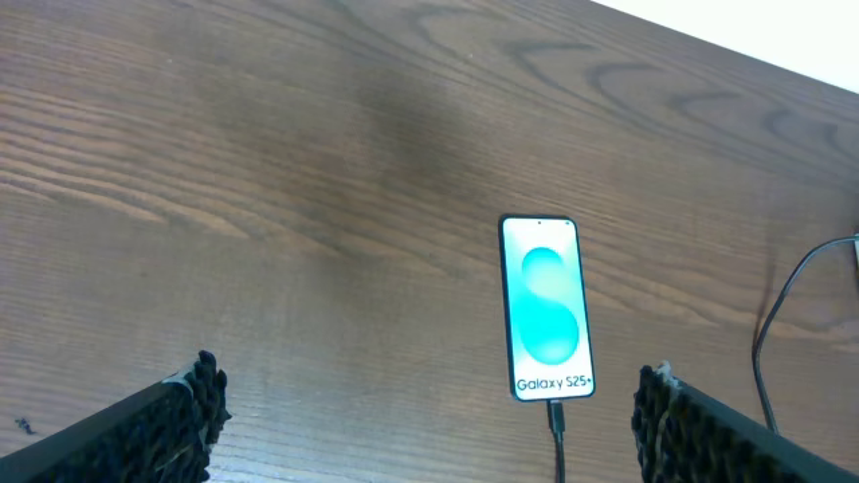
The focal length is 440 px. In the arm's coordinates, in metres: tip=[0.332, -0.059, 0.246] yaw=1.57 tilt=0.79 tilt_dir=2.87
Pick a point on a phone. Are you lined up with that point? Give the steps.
Phone: at (550, 357)
Going straight down, the gripper lands at: (343, 380)
Gap right in the image ≈ 0.171 m
Gap up in the image ≈ 0.019 m
Image right, in the arm's axes = (cos(yaw), sin(yaw)) = (cos(1.57), sin(1.57)) = (0.001, 1.000)
Image up, in the arm's axes = (-sin(yaw), cos(yaw)) = (-1.000, 0.001)
Move = gap right · image right + gap up · image up = 0.171 · (0.001, 1.000) + 0.019 · (-1.000, 0.001) = (-0.019, 0.171) m
Target = tip + move = (0.332, -0.059) + (-0.019, 0.171) = (0.313, 0.112) m
Distance to move = √((-0.019)² + 0.171²) = 0.172 m
Lined up (within 0.02 m)? 0.172 ≥ 0.02, so no
